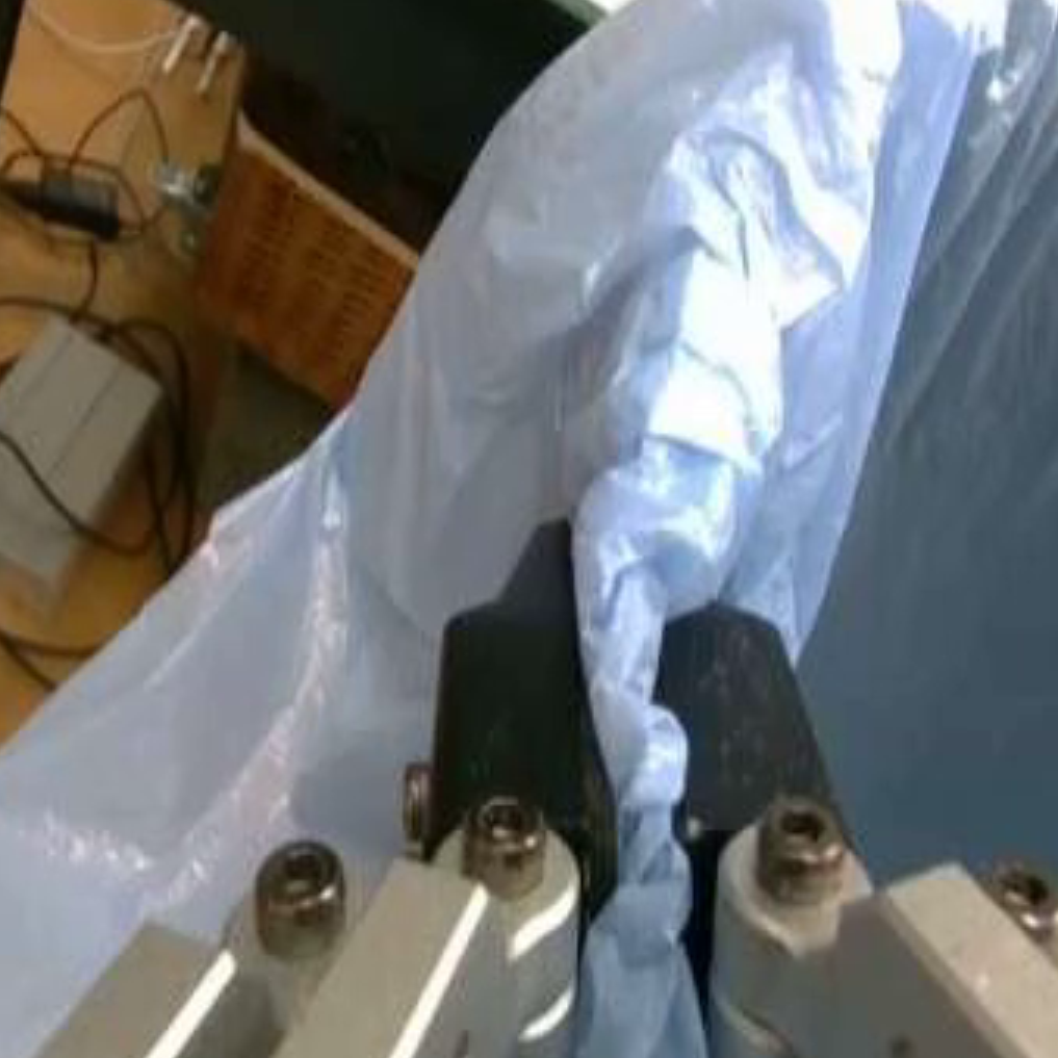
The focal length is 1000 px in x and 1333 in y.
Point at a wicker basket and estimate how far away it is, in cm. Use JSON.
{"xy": [307, 276], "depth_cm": 97.0}
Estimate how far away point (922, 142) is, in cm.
13.5
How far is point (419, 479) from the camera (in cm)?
12.9
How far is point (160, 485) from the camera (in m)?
1.042
